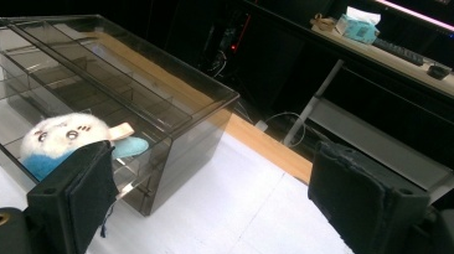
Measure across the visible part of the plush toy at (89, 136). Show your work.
Real size ≈ 7.5 cm
Opposite edges: (21, 155), (130, 126)
Size in the image = √((130 - 21)² + (155 - 126)²) = 113 px
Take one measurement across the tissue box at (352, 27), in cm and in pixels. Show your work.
Real size ≈ 15.5 cm
Opposite edges: (338, 23), (377, 36)
Size in the image = √((377 - 338)² + (36 - 23)²) = 41 px
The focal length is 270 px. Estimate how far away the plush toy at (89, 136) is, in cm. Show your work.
Depth = focal length · real size / size in the image = 270 · 7.5 / 113 = 17.9 cm
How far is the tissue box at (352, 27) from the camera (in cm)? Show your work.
Depth = focal length · real size / size in the image = 270 · 15.5 / 41 = 102.1 cm
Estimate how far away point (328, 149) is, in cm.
9.1
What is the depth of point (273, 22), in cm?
103.5
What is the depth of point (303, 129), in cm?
161.0
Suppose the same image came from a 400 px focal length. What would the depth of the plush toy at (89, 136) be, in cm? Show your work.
Depth = focal length · real size / size in the image = 400 · 7.5 / 113 = 26.5 cm
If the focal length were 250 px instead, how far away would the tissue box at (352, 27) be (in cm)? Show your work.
Depth = focal length · real size / size in the image = 250 · 15.5 / 41 = 94.5 cm
